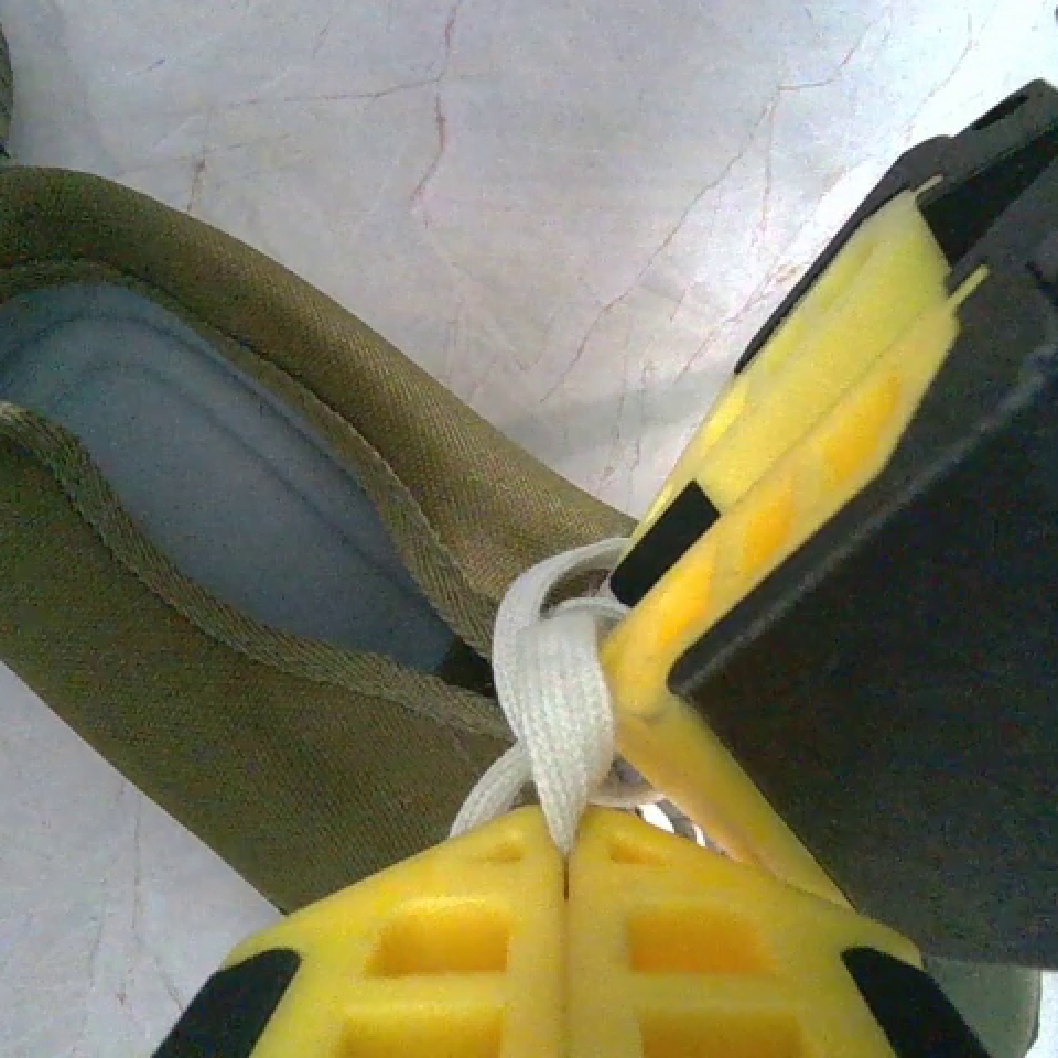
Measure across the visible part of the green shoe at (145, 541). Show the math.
True size: about 7.7 cm
Endpoints: (36, 691), (324, 298)
Size in the image = sqrt((324 - 36)^2 + (691 - 298)^2) = 487 px
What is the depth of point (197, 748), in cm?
13.4
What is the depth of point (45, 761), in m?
0.171
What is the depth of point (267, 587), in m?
0.174
